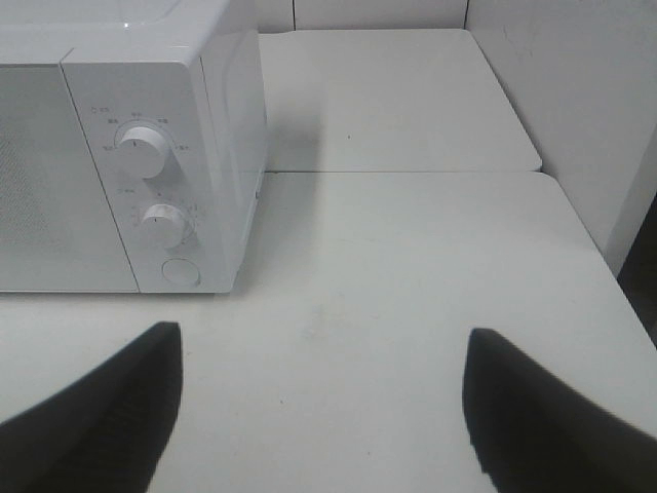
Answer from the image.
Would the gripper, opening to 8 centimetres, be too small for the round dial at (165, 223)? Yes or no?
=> No
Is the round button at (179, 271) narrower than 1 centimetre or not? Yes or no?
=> No
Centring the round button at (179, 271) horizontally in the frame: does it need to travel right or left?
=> right
